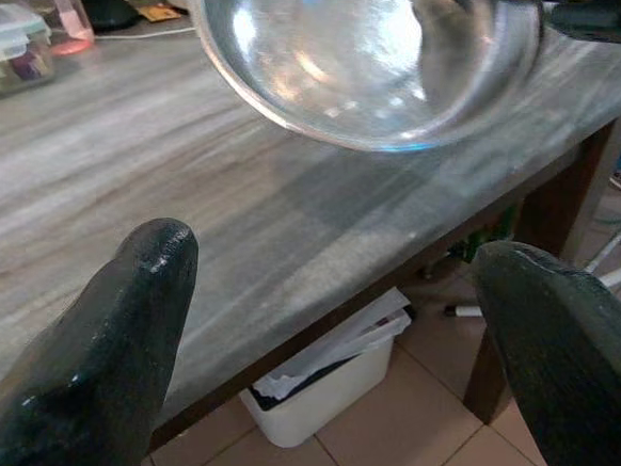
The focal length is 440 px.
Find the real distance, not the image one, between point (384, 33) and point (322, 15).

3 cm

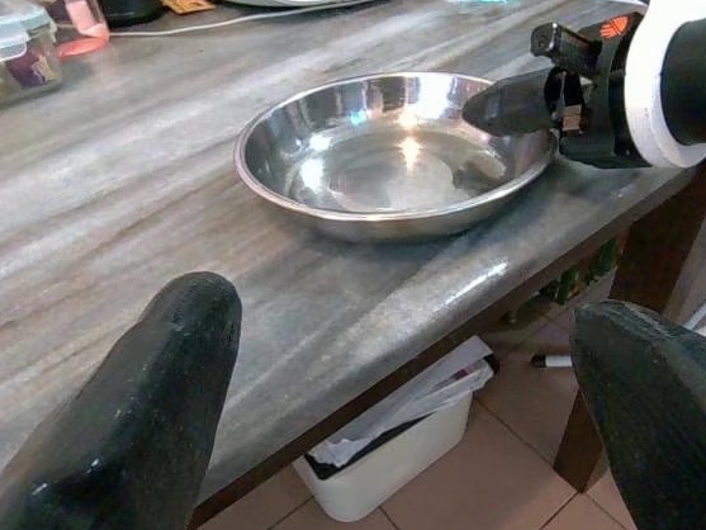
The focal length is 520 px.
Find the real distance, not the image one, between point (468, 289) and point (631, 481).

14 cm

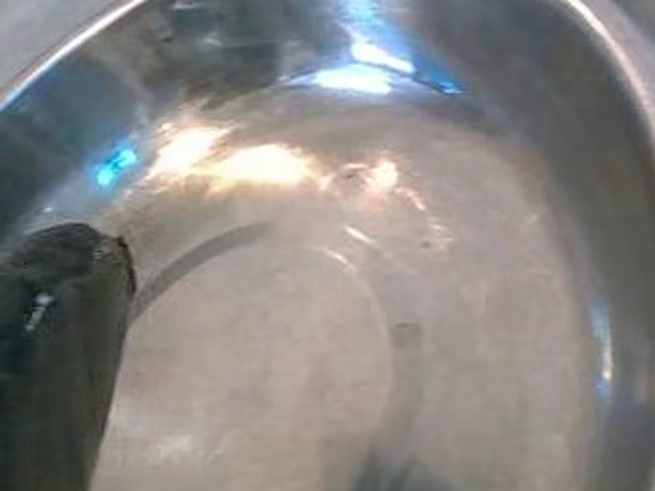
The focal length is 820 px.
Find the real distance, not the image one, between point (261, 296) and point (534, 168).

5 cm

